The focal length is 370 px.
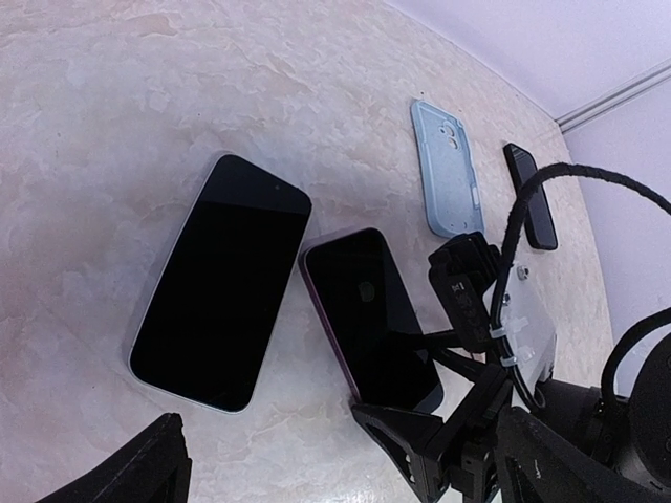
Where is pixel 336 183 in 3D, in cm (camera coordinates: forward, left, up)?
(27.5, 0.1, 5.1)

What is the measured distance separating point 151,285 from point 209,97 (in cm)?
13.7

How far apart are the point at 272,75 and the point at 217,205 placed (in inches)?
5.20

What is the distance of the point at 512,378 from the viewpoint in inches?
5.74

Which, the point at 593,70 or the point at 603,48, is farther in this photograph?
the point at 593,70

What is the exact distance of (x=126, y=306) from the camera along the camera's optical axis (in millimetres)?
173

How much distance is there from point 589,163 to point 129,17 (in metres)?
0.880

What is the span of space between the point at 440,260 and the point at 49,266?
0.653ft

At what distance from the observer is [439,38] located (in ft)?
1.539

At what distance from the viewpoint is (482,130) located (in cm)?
44.3

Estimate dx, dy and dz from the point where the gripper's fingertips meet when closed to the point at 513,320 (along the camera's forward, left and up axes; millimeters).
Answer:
(55, -76, 21)

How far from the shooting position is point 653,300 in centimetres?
54.6

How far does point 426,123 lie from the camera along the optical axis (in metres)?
0.364

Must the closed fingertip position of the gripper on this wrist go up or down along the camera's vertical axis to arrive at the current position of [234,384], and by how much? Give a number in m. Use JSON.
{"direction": "down", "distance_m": 0.020}

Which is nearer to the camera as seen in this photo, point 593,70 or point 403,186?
point 403,186

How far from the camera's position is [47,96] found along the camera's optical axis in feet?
0.554

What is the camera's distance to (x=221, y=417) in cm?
18.4

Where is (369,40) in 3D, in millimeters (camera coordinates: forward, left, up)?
(364, -36, 234)

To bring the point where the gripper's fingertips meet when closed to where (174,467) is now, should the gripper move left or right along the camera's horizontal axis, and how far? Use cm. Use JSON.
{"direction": "left", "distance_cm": 4.6}

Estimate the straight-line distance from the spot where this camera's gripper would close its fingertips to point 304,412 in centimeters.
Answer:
12.8

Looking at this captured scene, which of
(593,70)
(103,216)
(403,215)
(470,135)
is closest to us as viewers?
(103,216)

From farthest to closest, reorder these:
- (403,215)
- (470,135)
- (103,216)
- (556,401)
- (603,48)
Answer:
(603,48)
(470,135)
(403,215)
(103,216)
(556,401)

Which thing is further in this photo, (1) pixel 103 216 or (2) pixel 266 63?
(2) pixel 266 63

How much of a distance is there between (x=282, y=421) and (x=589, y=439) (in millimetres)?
169

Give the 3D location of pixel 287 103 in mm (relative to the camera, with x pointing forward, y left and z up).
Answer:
(273, 38, 117)

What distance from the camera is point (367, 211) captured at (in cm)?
28.5

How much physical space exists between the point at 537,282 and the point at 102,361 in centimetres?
44.9
